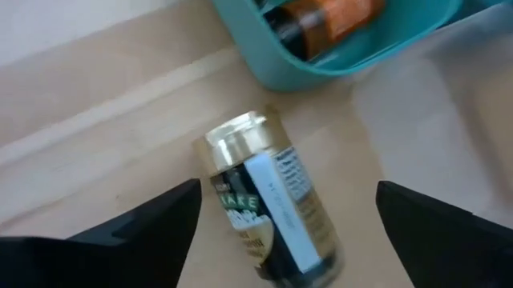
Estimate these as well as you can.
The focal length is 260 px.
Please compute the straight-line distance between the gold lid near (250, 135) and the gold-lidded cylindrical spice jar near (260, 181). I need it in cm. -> 2.6
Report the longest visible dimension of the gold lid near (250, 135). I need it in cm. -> 5.1
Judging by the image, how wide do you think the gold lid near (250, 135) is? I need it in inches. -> 0.9
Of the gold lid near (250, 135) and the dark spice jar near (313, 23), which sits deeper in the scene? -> dark spice jar
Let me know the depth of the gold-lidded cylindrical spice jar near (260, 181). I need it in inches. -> 5.6
